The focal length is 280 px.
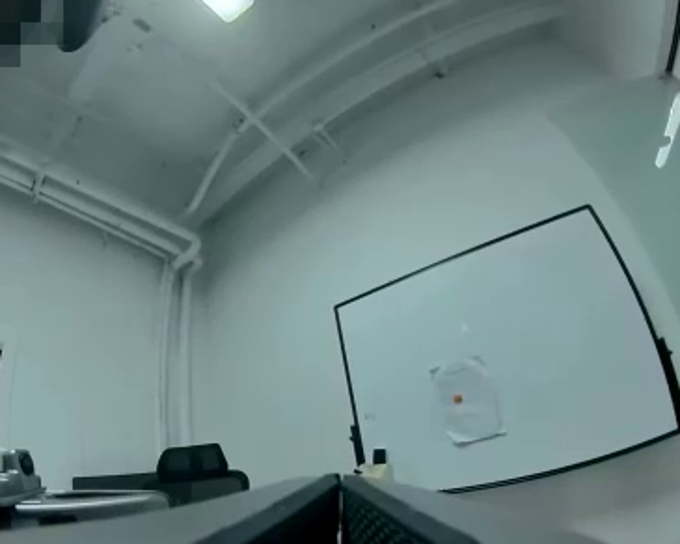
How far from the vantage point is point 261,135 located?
2.446 meters

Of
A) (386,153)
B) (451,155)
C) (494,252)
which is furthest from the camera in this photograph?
(386,153)

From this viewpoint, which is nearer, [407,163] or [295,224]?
[407,163]

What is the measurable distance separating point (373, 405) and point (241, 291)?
5.371 ft

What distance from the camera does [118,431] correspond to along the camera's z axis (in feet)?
4.485

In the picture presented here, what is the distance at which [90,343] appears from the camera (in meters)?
1.526

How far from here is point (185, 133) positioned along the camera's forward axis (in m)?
2.302

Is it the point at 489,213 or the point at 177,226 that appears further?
the point at 177,226

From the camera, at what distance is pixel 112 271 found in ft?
6.276

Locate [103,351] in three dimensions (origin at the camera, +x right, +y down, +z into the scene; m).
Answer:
(-1.657, 0.468, 1.574)

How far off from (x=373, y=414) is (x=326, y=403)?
53.7 cm

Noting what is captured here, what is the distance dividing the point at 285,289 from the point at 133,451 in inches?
61.45

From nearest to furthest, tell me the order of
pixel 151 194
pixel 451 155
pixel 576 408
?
pixel 576 408, pixel 451 155, pixel 151 194

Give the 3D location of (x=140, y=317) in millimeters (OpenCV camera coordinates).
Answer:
(-1558, 293, 1922)

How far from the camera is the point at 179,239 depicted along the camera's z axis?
2.362 meters

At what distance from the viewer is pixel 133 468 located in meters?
1.292

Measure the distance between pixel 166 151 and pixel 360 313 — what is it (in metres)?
2.436

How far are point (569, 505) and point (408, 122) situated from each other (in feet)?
8.183

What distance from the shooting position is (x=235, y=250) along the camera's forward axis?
2603mm

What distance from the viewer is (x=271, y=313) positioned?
6.638 ft

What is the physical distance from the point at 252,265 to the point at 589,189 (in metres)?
2.400

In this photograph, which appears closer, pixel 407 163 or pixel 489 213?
pixel 489 213

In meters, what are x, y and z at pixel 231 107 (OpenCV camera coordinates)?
(-0.890, -1.415, 2.233)
